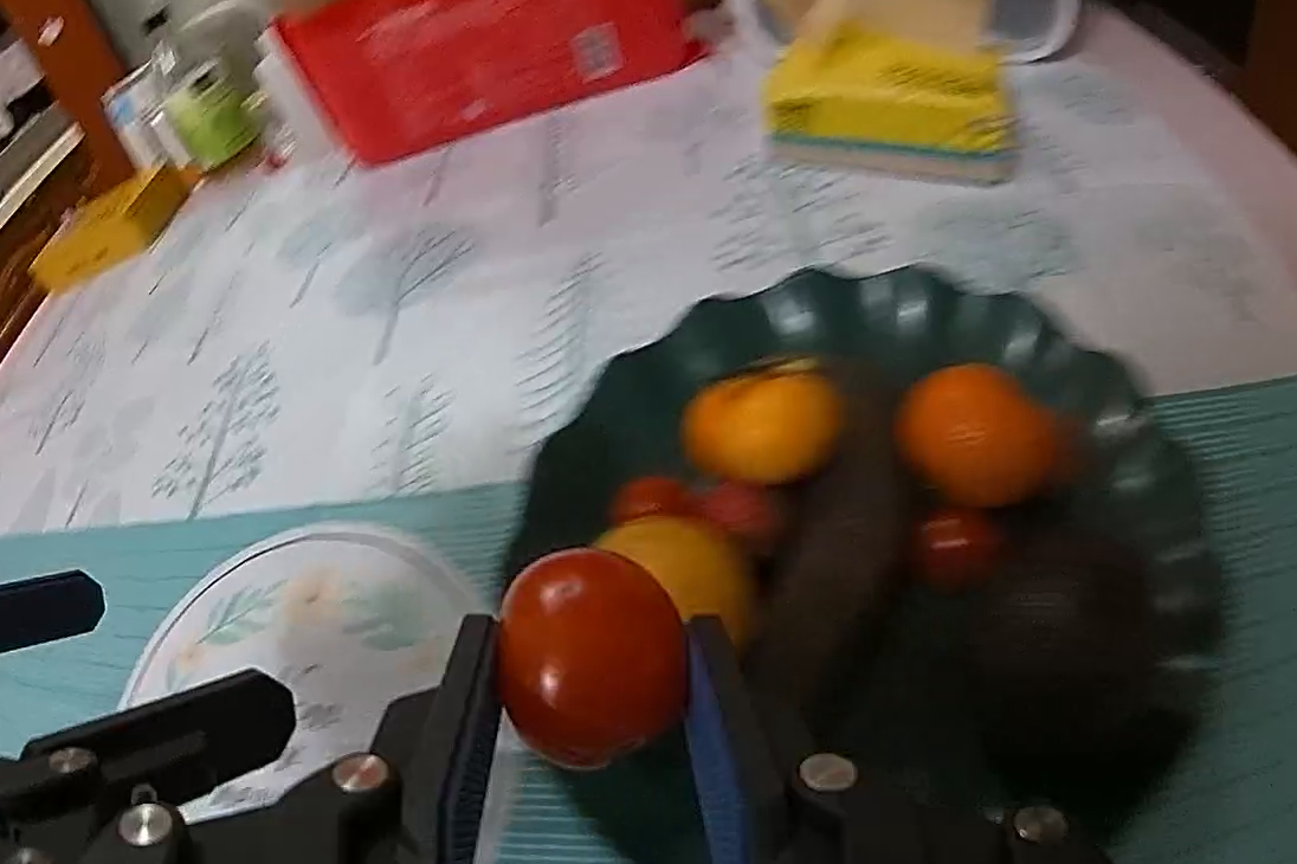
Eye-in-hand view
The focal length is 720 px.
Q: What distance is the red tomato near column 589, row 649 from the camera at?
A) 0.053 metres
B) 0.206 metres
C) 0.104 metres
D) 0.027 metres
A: C
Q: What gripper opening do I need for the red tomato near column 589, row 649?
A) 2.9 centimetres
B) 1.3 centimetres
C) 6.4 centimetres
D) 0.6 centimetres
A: A
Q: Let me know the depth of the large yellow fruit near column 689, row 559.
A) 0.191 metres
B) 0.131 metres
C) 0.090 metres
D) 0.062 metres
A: A
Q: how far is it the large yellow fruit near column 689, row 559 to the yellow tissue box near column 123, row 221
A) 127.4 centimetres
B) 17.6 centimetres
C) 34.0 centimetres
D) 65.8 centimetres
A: D
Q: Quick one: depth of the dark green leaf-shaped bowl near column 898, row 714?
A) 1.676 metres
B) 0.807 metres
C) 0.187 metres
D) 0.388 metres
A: C
